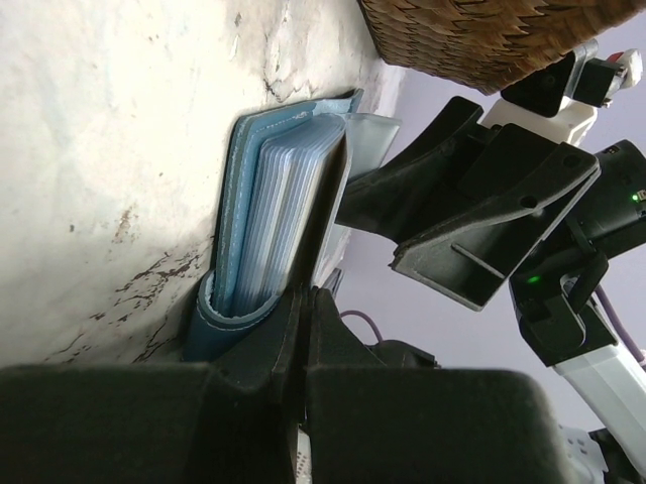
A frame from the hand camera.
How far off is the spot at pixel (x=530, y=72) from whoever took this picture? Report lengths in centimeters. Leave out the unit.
15.6
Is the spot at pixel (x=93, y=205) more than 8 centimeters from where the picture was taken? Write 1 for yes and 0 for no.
0
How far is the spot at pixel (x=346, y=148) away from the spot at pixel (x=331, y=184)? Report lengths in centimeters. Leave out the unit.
1.3
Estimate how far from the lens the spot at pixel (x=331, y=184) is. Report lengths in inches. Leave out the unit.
5.2
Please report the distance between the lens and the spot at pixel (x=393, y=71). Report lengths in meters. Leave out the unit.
0.348
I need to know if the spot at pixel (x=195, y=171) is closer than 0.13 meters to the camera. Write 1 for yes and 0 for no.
1
